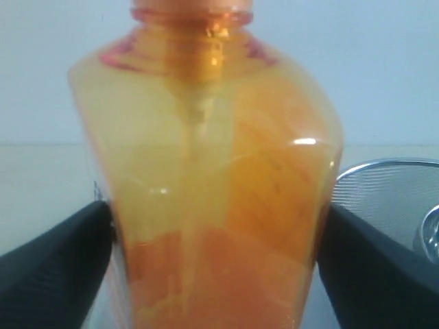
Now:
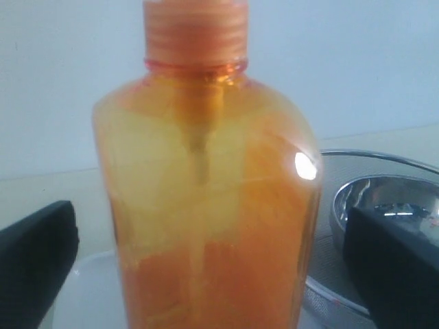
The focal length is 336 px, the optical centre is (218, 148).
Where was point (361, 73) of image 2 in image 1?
out of view
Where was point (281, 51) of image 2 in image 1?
[380, 37]
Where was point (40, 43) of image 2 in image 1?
[125, 16]
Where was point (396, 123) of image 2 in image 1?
out of view
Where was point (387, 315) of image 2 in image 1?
on the gripper
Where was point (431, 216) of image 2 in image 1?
out of view
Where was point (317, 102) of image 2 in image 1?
[416, 100]
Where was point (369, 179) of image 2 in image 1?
out of view
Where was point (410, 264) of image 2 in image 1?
on the gripper
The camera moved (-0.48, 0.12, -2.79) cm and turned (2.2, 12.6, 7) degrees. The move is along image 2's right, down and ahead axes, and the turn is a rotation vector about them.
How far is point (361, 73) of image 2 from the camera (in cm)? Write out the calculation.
Same point in image 1: out of view, so can't triangulate
Estimated depth ≈ 54.5 cm
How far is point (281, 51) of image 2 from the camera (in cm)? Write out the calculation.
Same point in image 1: (380, 37)
Lens distortion: small
Corrected for the turn = (380, 37) rotated by (-2.2, -12.6, -7) degrees = (283, 45)
Disparity in y = 45 − 51 = -6 px, too small to triangulate
Estimated depth ≈ 49.2 cm
